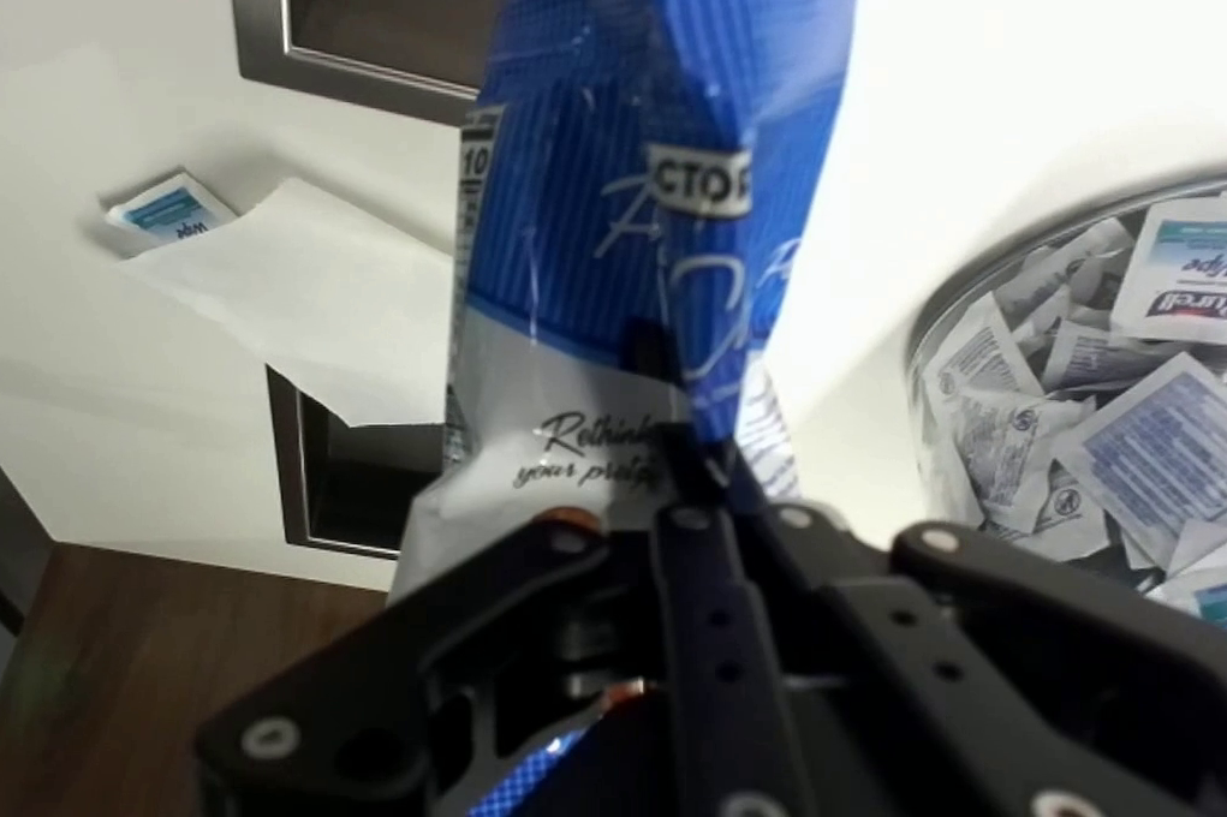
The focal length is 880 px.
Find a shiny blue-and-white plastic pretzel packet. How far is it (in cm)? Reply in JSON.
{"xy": [648, 124], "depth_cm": 12.8}
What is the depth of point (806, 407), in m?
0.485
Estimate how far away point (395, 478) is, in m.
0.615
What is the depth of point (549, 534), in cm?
11.9
